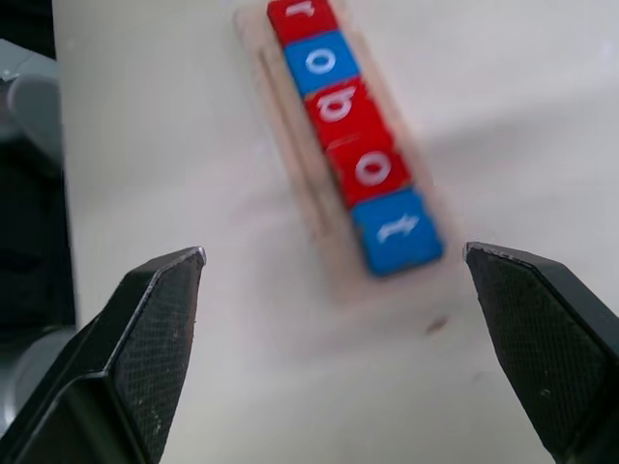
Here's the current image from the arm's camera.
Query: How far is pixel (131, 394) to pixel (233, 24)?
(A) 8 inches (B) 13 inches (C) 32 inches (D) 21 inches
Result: A
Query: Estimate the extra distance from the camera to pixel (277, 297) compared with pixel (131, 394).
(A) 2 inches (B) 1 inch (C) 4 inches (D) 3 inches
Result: C
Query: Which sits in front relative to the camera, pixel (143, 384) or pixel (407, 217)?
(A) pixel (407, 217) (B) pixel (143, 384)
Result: B
